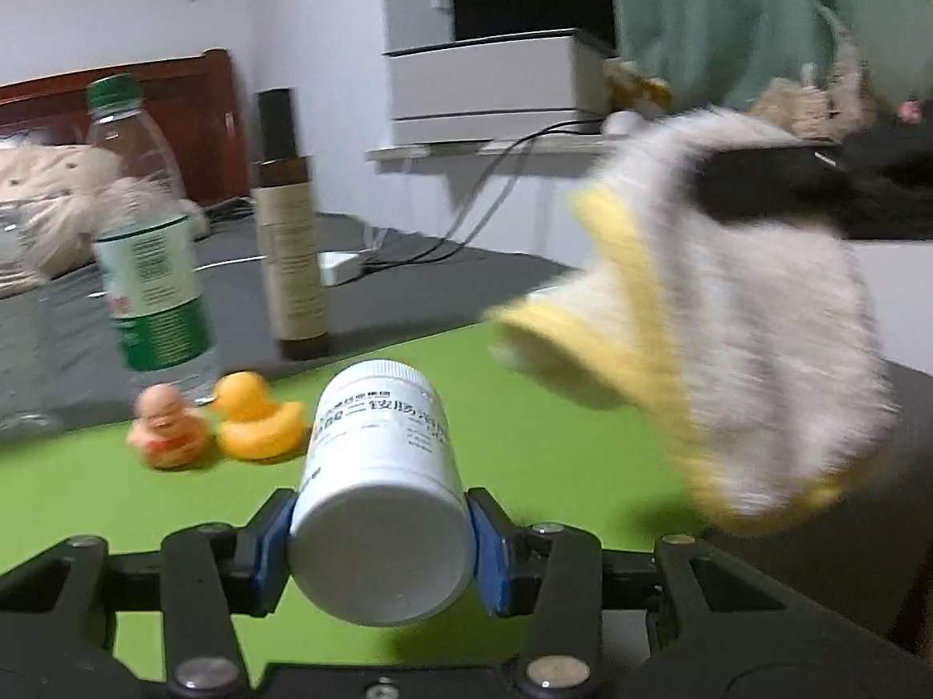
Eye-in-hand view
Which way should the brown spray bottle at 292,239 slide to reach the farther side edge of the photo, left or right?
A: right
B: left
A: right
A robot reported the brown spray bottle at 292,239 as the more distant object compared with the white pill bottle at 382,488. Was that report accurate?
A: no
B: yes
B: yes
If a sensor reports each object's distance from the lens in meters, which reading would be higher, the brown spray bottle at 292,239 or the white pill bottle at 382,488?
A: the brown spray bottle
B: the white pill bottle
A: the brown spray bottle
